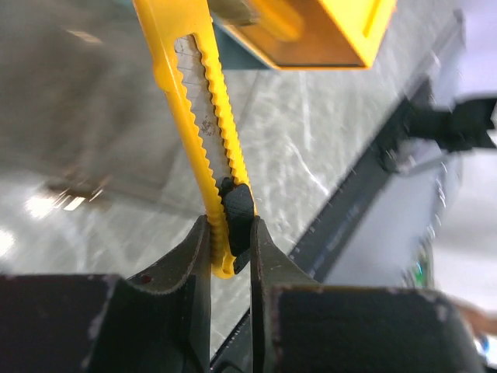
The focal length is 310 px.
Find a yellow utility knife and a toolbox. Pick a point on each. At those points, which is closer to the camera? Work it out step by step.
Yellow utility knife: pixel (198, 132), depth ≈ 11.2 cm
Toolbox: pixel (326, 31), depth ≈ 15.0 cm
Comparison: 11.2 < 15.0
Closer to the camera: yellow utility knife
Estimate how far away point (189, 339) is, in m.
0.07
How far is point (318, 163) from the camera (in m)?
0.42
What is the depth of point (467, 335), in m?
0.03
